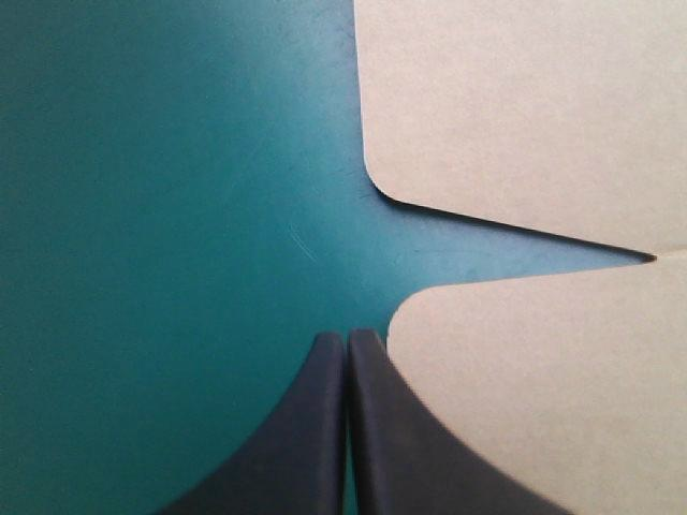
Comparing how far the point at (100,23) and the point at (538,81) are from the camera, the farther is the point at (100,23).
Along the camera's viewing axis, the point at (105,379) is 205 millimetres out.
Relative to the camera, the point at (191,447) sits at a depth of 195 millimetres.
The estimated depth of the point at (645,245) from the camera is 176 millimetres.
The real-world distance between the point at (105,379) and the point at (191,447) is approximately 43 millimetres.
